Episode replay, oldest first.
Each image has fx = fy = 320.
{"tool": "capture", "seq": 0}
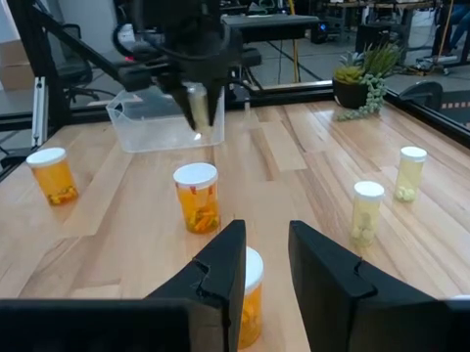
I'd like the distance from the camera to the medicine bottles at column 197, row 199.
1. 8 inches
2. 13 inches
2
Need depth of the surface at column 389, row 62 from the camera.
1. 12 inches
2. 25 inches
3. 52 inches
2
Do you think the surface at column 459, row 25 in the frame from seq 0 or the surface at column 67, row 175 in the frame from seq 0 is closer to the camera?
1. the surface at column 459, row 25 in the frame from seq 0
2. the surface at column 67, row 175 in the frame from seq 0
2
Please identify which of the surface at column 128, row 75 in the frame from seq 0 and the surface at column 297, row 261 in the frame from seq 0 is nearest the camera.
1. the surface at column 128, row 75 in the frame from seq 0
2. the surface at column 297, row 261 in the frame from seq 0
2
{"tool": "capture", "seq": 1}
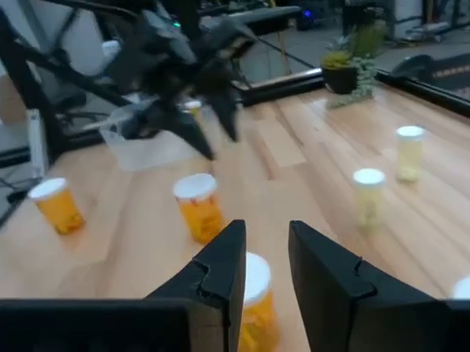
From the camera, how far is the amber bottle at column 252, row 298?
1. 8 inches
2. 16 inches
1
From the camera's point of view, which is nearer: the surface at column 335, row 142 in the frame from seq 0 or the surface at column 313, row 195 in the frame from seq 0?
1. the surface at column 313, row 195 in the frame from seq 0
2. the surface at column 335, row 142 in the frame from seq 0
1
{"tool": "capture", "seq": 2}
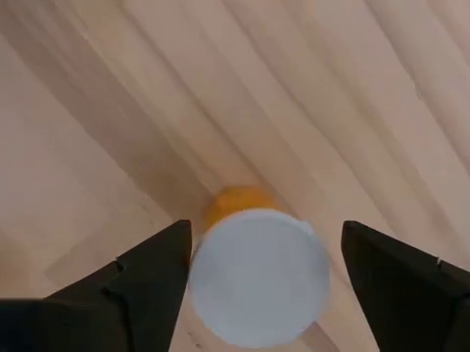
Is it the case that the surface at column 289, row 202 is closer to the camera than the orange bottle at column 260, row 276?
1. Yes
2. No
2
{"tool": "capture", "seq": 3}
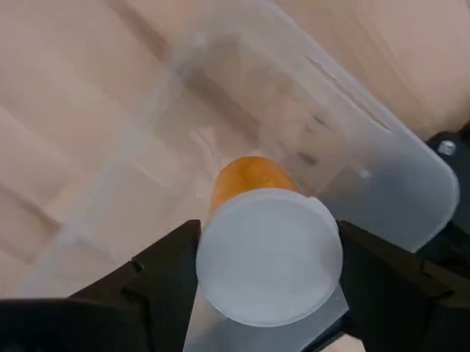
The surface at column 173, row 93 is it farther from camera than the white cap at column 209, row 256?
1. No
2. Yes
2
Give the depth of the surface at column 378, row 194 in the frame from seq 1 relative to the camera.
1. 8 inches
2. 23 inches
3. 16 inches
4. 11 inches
4
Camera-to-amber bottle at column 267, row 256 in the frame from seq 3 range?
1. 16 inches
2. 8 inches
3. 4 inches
3
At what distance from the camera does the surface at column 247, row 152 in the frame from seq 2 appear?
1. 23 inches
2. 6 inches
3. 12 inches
2
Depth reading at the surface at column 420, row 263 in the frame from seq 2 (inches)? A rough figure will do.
3 inches.
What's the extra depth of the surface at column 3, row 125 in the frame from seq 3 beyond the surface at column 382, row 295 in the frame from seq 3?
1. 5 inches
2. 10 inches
1
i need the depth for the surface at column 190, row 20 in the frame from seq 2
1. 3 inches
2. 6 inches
2
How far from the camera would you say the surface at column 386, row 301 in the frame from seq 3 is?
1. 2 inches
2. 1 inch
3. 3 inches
3
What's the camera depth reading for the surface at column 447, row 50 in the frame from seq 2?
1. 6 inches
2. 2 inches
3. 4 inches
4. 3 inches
1
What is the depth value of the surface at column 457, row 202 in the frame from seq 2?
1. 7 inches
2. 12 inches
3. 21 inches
1
